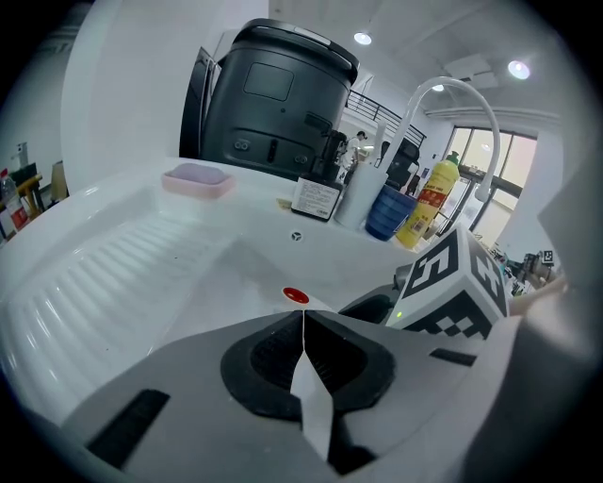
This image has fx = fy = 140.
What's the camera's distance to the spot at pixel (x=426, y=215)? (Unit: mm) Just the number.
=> 240
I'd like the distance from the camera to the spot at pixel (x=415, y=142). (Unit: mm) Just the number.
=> 4212
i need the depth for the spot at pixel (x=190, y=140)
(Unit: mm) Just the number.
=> 473
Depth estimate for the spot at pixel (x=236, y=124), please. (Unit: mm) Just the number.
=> 391
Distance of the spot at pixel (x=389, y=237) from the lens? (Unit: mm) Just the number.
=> 246
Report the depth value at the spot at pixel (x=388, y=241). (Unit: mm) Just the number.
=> 267
